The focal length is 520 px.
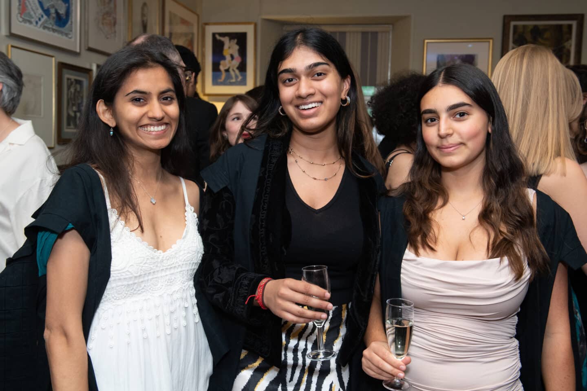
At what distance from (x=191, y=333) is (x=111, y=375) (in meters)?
0.28

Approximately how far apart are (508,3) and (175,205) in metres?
6.70

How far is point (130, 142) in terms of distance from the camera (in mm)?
1760

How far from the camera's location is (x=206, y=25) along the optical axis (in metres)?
7.28

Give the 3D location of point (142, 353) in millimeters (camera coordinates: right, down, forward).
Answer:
(-469, 492, 1606)

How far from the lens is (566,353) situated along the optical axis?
1776mm

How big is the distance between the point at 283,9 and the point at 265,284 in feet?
20.9

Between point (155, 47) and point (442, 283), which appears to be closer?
point (442, 283)

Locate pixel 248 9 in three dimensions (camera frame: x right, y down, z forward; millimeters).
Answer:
(-646, -2651, 7336)

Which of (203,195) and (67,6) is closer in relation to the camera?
(203,195)

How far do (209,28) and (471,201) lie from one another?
620 cm

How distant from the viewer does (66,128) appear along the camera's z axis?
4129 mm

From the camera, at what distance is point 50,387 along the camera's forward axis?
156 centimetres

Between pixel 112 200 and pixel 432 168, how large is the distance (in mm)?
1142

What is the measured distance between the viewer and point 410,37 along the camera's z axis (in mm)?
7242

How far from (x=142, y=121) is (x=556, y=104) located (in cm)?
163

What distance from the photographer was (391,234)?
73.2 inches

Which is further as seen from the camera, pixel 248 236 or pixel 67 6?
pixel 67 6

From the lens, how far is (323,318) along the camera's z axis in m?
1.49

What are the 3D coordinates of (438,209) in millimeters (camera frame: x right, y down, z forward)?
(521, 52, 1861)

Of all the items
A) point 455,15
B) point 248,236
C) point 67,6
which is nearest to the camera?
point 248,236

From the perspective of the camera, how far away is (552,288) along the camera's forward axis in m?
1.79

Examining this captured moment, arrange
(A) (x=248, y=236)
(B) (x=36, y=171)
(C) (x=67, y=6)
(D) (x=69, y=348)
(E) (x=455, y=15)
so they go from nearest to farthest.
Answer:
(D) (x=69, y=348), (A) (x=248, y=236), (B) (x=36, y=171), (C) (x=67, y=6), (E) (x=455, y=15)
